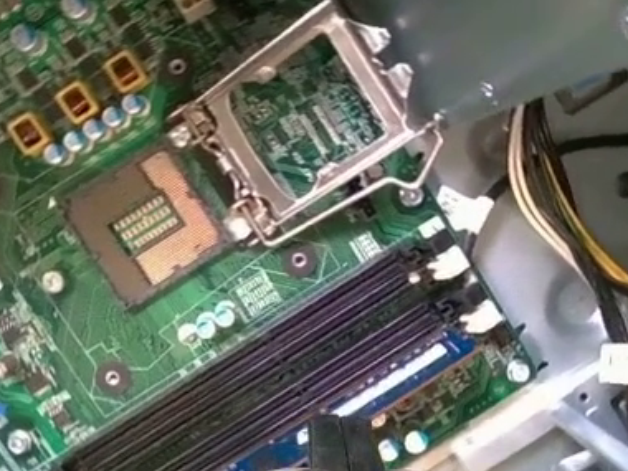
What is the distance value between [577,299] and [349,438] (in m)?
0.129

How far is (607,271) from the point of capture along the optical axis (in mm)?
228

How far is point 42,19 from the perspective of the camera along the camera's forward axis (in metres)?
0.208

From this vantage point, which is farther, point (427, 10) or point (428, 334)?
point (428, 334)

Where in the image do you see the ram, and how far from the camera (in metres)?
(400, 384), 0.195 metres

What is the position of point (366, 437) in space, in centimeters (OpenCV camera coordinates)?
(1.2, 4.6, 14.8)

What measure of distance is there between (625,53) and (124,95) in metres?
0.156

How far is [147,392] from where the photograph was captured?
0.218 meters

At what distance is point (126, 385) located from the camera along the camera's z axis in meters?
0.217

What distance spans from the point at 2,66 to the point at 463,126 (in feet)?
0.507

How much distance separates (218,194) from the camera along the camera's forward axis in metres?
0.215

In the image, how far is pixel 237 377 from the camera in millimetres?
214

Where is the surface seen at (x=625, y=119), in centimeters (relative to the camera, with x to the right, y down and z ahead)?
(11.0, -4.1, 23.5)

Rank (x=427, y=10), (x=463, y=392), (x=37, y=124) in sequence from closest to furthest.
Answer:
(x=427, y=10) < (x=37, y=124) < (x=463, y=392)

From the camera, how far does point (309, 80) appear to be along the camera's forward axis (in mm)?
215

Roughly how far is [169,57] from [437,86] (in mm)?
88

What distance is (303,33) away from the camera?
195 mm

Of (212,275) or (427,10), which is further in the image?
(212,275)
